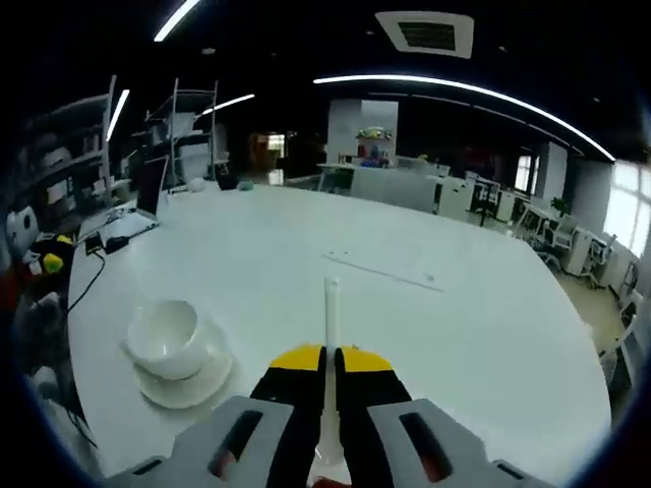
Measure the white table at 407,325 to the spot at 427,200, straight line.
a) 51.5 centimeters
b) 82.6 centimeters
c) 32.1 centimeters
b
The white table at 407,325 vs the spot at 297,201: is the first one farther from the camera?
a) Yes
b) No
b
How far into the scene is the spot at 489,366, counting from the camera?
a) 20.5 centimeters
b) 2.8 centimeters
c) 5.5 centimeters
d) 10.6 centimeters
a
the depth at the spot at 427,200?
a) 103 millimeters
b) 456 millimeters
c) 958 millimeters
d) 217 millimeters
c
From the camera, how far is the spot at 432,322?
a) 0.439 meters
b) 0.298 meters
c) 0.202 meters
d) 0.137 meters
b
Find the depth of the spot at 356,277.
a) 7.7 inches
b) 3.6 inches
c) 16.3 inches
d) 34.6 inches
c
